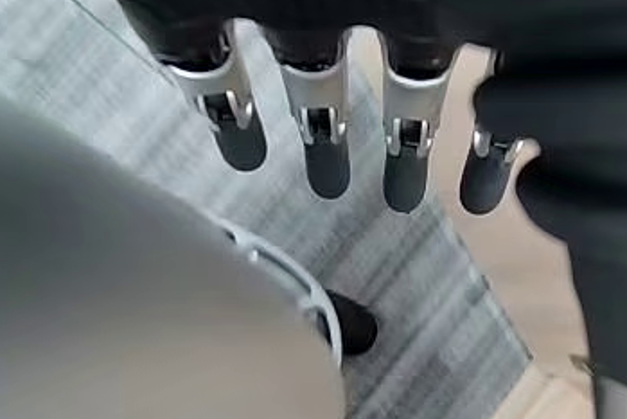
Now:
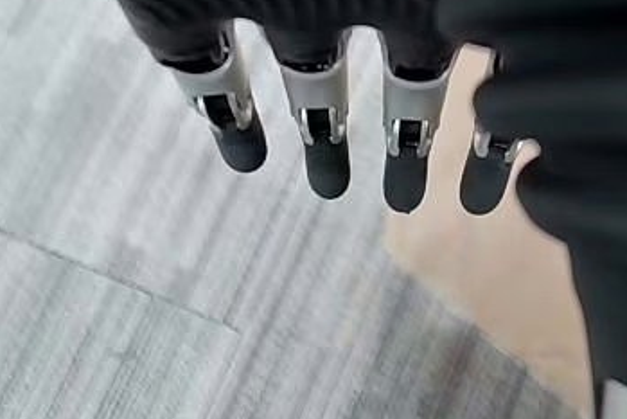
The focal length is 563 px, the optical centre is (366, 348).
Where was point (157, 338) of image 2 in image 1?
[76, 58]
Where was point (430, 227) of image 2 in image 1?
hidden
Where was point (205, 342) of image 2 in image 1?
[132, 82]
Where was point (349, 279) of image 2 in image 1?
hidden
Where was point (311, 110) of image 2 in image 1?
on the gripper
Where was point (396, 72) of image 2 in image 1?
on the gripper
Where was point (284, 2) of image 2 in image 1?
on the gripper
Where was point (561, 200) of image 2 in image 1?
on the gripper
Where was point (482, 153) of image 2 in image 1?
on the gripper
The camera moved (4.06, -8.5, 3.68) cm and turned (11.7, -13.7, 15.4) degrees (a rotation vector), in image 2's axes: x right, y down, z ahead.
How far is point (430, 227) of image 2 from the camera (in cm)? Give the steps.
Same point in image 1: hidden, so can't triangulate
Depth ≈ 45.9 cm
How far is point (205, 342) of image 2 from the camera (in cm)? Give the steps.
Same point in image 1: (132, 82)
Lens distortion: small
Without the rotation = (132, 82) rotated by (-11.7, 13.7, -15.4) degrees = (247, 269)
Shift in y = 269 - 342 = -73 px
Pixels from centre = 269 - 348 = -79 px
Depth = (focal length * move down - pixels from centre * move ahead) / shift = (563 * (-8.5) - (-79) * 3.68) / (-73) = (-4785.5 - (-290.72)) / (-73) = -4494.78 / (-73) = 61.6 cm
